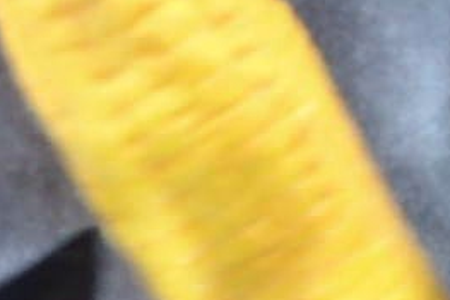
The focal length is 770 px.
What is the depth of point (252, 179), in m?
0.104
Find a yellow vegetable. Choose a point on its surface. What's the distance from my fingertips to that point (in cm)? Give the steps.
Where the fingertips would meet: at (282, 251), depth ≈ 13.3 cm
Yellow vegetable: at (177, 84), depth ≈ 10.1 cm
Ahead = object depth − fingertip depth = 10.1 − 13.3 = -3.2 cm
Right of the fingertips ≈ -1.4 cm
Down from the fingertips ≈ -2.8 cm
Distance = √(ahead² + right² + down²) = √((-3.2)² + (-1.4)² + (-2.8)²) = 4.5 cm
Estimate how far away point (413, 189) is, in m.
0.152
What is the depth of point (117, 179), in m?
0.103
